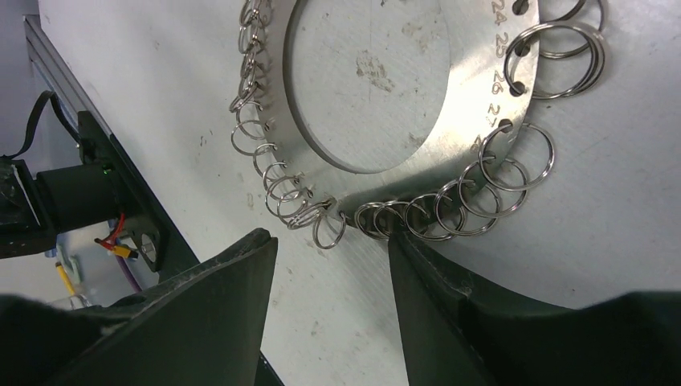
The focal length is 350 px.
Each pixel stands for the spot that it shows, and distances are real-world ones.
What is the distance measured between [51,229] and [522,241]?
0.38m

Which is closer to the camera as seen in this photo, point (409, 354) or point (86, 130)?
point (409, 354)

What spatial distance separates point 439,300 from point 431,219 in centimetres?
6.5

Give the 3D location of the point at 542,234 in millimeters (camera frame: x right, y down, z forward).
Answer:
(69, 14, 118)

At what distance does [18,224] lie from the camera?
0.29 meters

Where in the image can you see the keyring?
[597,63]

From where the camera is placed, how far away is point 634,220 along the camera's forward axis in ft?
0.33

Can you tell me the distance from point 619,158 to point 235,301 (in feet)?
0.38

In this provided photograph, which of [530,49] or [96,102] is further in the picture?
[96,102]

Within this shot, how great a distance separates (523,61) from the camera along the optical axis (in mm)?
107

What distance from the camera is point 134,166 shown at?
1.154 feet

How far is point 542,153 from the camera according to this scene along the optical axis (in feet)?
0.37

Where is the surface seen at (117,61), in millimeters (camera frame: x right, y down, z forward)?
(-201, -119, 315)

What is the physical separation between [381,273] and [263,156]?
0.10 meters

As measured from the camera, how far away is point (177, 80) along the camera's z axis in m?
0.25

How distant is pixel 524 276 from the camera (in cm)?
12.5

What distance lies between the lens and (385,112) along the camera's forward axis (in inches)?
5.75
